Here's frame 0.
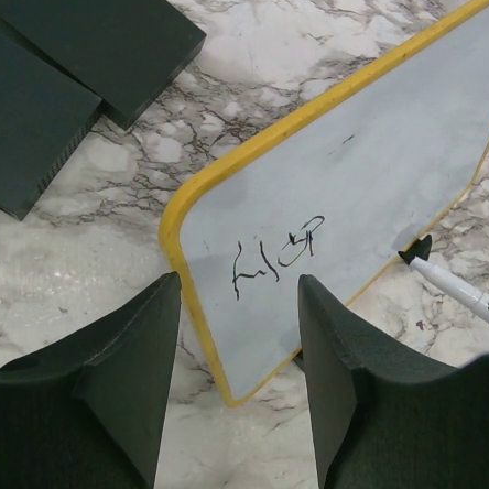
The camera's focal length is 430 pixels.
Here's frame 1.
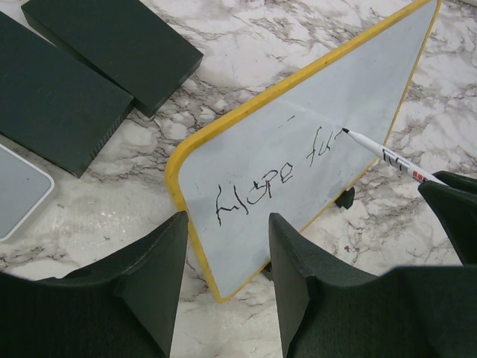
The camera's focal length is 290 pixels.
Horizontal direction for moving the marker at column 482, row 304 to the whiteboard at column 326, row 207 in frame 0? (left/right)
Left.
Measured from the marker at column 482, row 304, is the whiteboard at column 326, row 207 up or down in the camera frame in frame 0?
Up.
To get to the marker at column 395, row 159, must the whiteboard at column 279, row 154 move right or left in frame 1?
Right.
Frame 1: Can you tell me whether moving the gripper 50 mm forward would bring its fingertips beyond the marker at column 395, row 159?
No.
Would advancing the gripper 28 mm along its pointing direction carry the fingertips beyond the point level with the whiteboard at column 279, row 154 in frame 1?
No.
